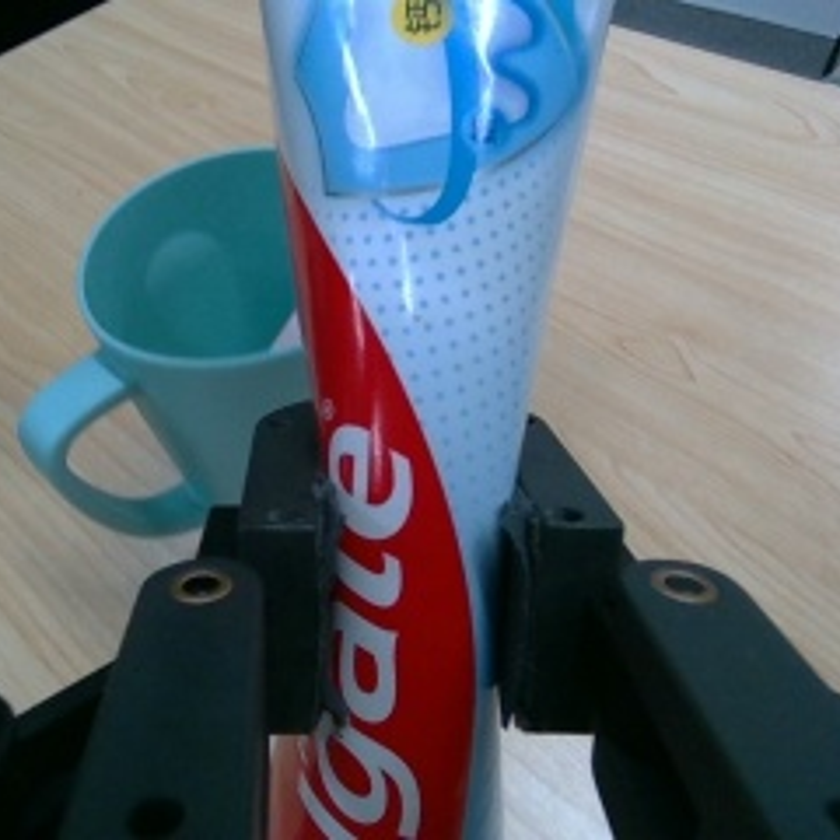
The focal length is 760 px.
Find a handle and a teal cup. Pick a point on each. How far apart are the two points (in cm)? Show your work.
Handle: at (85, 393), depth ~ 18.5 cm
Teal cup: at (187, 264), depth ~ 24.0 cm
Difference across the image ~ 4.5 cm
Depth difference = 24.0 - 18.5 = 5.5 cm
Distance = sqrt(difference across the image**2 + depth difference**2) = sqrt(4.5**2 + 5.5**2) = 7.1 cm
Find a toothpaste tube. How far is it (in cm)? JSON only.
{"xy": [428, 92], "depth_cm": 6.5}
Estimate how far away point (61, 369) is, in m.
0.32
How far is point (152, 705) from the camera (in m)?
0.06
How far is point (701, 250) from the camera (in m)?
0.32
